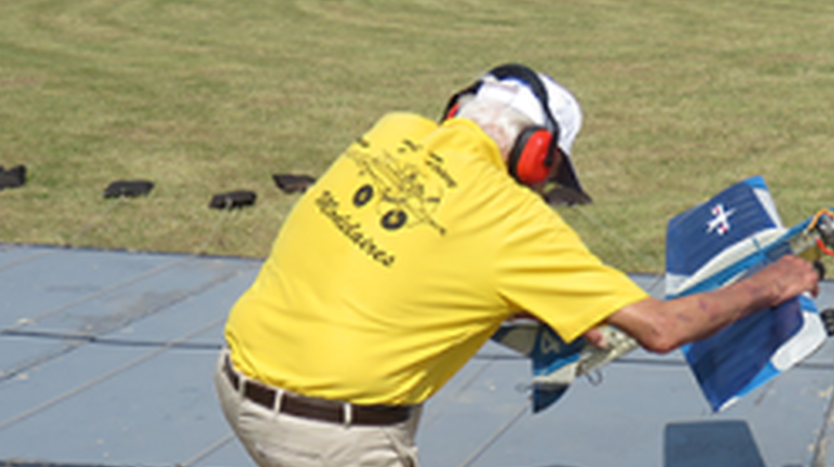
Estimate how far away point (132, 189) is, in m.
10.992
